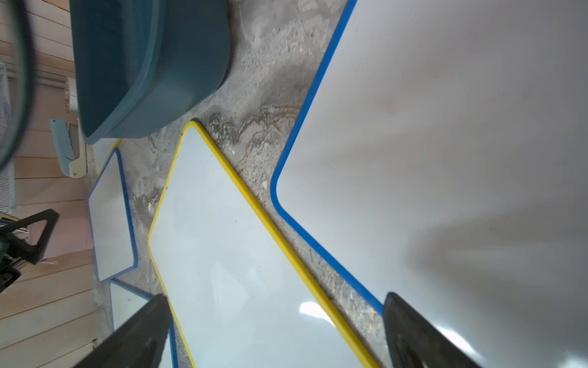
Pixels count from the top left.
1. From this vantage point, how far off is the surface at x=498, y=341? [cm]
approximately 10.4 centimeters
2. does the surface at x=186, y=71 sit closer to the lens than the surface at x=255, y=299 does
yes
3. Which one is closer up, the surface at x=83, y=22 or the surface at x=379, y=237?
the surface at x=379, y=237
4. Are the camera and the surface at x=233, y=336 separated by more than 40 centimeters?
no
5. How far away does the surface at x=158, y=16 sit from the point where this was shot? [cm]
approximately 12.8 centimeters
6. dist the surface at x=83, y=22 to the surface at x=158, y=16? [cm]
approximately 25.6 centimeters
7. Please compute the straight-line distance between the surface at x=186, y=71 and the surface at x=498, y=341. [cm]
approximately 23.4 centimeters
